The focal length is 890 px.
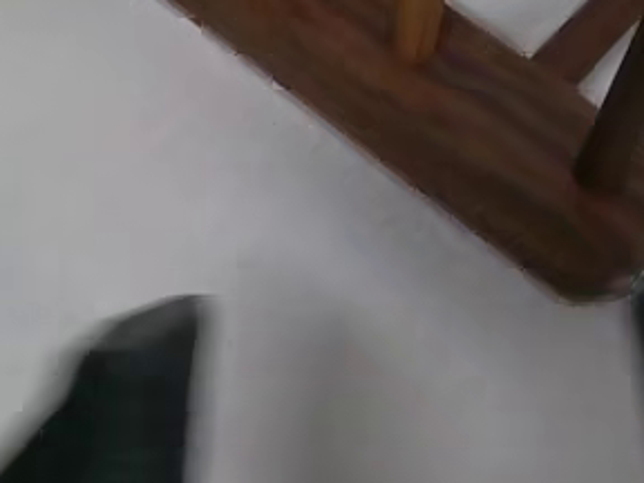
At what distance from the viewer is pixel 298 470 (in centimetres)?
13.7

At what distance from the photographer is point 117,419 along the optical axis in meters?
0.07

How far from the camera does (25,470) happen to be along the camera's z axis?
0.231ft

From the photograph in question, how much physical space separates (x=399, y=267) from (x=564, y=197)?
0.108 feet

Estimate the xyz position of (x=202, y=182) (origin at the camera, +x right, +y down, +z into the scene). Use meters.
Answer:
(-0.022, -0.011, 0.167)

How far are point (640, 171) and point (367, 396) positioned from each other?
0.06m

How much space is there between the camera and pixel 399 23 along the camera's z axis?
5.77 inches

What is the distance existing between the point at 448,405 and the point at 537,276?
2.9 centimetres

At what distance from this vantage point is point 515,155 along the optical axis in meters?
0.14

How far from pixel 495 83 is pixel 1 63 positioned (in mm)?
100

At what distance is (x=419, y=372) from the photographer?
14.8cm

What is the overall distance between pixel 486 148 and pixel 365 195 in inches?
1.16

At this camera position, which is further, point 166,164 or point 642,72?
point 166,164

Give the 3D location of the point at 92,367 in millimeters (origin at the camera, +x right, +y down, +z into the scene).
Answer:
(-21, 12, 81)

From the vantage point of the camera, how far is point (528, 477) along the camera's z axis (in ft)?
0.45

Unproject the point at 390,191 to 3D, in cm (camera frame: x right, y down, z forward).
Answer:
(1.3, -0.9, 16.7)

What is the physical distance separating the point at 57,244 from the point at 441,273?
6.9 cm

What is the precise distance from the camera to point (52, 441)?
0.238ft

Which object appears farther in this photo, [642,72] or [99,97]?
[99,97]

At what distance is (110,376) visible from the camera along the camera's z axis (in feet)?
0.26
